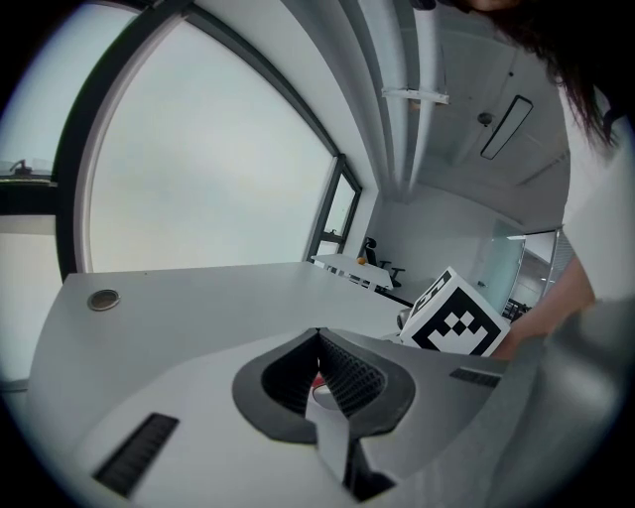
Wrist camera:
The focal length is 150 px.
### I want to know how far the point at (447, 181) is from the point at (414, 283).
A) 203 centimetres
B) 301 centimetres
A

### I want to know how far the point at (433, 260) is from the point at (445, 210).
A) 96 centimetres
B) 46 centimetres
A

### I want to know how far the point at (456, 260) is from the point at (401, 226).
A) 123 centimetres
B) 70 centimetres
A

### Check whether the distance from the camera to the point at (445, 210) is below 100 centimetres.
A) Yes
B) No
B

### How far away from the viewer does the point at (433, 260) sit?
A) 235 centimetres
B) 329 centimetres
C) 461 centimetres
A

